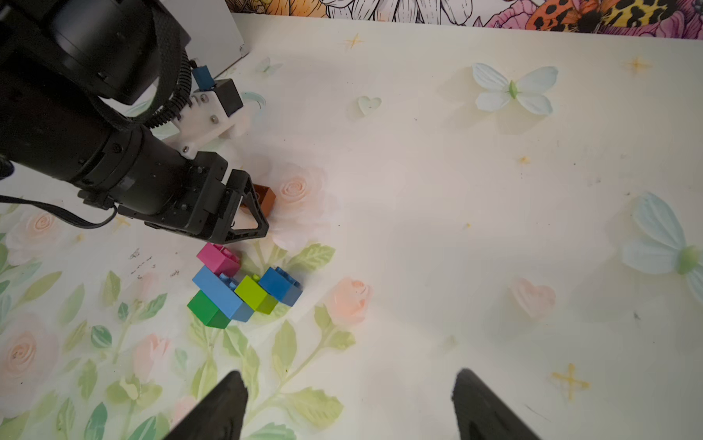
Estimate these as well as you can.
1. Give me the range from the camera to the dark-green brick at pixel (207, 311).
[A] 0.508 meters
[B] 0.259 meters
[B] 0.259 meters
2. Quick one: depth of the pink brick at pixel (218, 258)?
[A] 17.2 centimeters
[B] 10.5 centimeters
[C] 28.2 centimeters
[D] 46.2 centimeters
[C] 28.2 centimeters
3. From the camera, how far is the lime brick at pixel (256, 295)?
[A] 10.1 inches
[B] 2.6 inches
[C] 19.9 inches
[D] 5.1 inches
[A] 10.1 inches
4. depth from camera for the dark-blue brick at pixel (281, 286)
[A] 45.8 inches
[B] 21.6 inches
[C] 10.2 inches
[C] 10.2 inches
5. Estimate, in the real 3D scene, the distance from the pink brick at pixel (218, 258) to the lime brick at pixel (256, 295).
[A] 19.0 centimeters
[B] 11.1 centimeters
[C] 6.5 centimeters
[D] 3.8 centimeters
[C] 6.5 centimeters
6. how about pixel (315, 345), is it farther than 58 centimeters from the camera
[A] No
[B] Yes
[A] No
